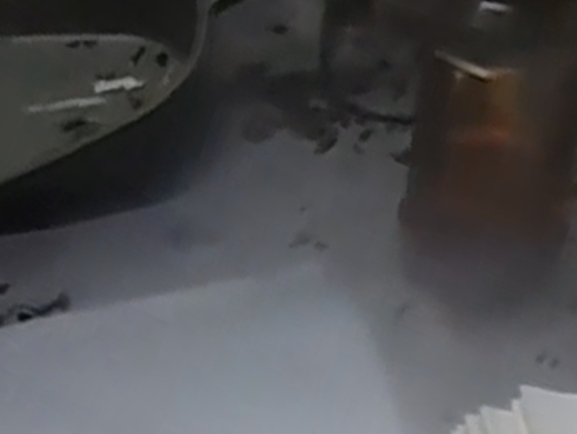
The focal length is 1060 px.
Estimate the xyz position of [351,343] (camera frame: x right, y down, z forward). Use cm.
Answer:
(3.4, 6.7, 56.4)

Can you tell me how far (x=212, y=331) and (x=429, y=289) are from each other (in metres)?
0.12

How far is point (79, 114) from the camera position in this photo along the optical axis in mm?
737

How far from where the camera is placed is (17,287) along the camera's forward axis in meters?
0.63

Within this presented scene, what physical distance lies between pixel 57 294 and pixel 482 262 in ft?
0.80

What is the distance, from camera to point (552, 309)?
23.30 inches

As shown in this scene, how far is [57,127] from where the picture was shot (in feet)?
2.38

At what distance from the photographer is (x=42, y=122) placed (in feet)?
2.39

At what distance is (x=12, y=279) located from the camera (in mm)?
634

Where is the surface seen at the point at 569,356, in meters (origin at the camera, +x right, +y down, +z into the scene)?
(0.155, 0.077, 0.570)

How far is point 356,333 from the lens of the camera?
0.57m

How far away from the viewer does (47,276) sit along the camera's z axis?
2.072 feet

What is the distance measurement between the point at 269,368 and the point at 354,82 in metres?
0.28

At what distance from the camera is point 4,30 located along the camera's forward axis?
0.81 metres

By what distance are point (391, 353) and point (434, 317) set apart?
0.04m

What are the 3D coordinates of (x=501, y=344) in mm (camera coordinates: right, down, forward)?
(118, 71, 575)
